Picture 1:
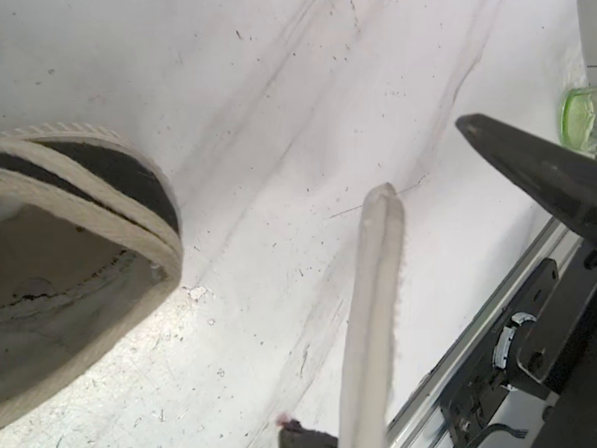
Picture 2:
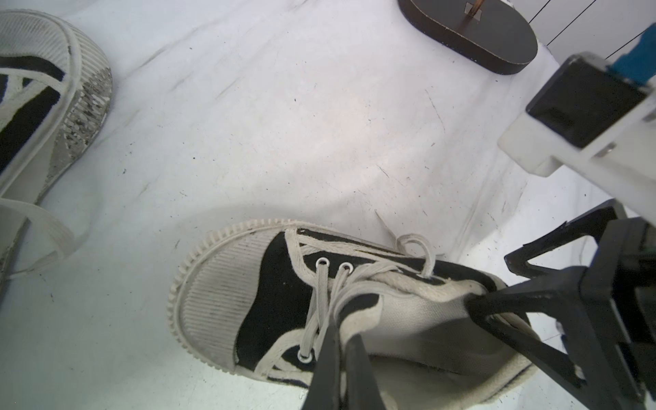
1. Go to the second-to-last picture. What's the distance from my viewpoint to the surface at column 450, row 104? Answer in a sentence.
The depth at the surface at column 450, row 104 is 383 mm.
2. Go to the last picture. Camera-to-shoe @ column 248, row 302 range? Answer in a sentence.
Looking through the camera, the shoe @ column 248, row 302 is about 118 mm away.
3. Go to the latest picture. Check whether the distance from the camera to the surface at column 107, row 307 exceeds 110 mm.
yes
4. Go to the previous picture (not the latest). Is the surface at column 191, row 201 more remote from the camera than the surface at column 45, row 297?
yes
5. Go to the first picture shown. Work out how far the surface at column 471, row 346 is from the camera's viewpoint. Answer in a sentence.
The depth at the surface at column 471, row 346 is 455 mm.
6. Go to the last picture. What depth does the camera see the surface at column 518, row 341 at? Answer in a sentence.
Along the camera's viewing axis, the surface at column 518, row 341 is 128 mm out.
